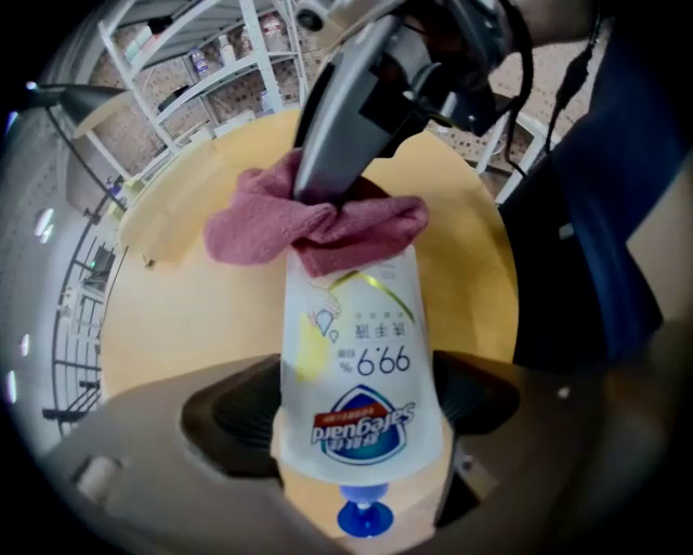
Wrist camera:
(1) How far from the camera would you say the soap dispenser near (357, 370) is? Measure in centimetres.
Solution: 7.4
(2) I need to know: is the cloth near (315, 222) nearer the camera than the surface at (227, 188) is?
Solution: Yes.
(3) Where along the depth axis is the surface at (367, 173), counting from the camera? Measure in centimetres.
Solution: 17.5
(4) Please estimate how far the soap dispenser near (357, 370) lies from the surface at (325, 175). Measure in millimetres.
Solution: 97
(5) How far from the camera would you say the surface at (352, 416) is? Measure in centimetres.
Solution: 6.4
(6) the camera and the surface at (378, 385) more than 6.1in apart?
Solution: No.
